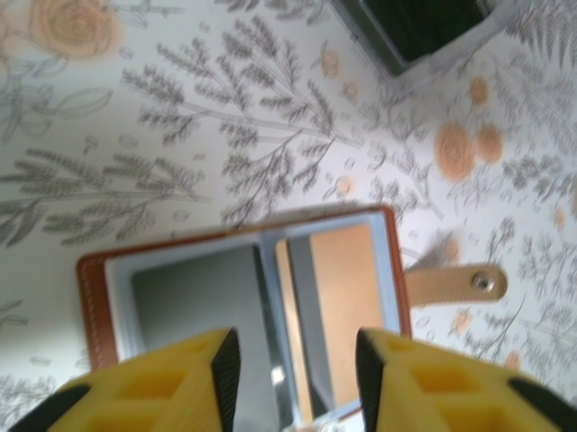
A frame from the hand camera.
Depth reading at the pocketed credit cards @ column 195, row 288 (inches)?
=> Depth: 5.6 inches.
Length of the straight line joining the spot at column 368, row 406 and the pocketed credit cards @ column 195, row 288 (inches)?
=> Estimated: 3.3 inches.
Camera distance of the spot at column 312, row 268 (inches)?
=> It's roughly 6.5 inches from the lens.
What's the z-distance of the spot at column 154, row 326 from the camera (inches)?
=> Roughly 5.2 inches from the viewpoint.
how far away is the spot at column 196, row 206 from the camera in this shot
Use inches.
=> Around 6.1 inches.
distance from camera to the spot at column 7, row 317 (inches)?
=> Roughly 4.8 inches.
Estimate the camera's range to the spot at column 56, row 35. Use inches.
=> About 5.2 inches.
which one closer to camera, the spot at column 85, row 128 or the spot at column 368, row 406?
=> The spot at column 368, row 406 is closer to the camera.
